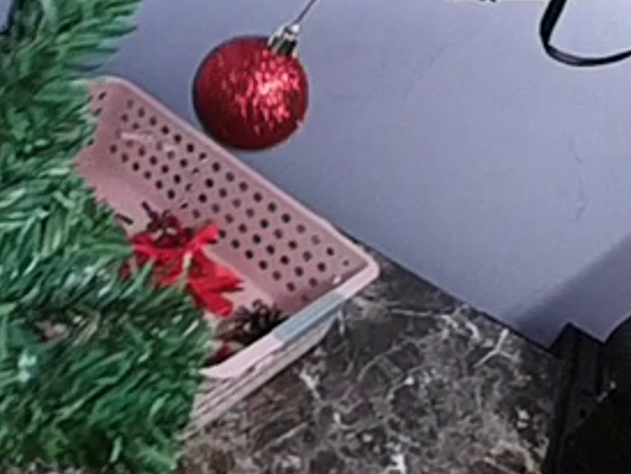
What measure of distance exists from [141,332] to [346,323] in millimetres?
413

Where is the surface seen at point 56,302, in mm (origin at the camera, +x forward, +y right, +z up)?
(251, -85, -22)

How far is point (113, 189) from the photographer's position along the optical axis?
2.206 ft

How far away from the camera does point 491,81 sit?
75.0 centimetres

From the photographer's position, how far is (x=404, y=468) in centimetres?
54.1

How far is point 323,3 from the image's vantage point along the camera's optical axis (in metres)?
0.782

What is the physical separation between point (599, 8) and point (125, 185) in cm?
46.7

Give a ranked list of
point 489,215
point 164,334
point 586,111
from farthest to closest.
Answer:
point 489,215
point 586,111
point 164,334

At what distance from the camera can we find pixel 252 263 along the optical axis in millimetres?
641

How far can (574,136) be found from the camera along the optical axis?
74.1 centimetres

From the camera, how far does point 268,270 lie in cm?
63.6

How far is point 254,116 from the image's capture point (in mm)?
289

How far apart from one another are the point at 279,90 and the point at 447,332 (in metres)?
0.460

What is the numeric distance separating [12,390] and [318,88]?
25.92 inches

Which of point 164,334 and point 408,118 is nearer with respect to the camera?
point 164,334

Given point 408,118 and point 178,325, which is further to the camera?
point 408,118

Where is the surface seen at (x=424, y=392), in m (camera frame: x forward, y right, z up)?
(0.624, 0.088, -0.125)

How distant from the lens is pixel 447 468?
0.557m

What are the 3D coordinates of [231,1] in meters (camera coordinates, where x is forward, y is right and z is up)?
(0.817, -0.090, 0.252)

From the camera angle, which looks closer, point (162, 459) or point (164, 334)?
point (162, 459)

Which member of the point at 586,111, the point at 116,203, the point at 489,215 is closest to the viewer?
the point at 116,203

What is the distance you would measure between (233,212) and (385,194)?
0.796 feet

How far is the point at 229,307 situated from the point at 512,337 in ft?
0.977
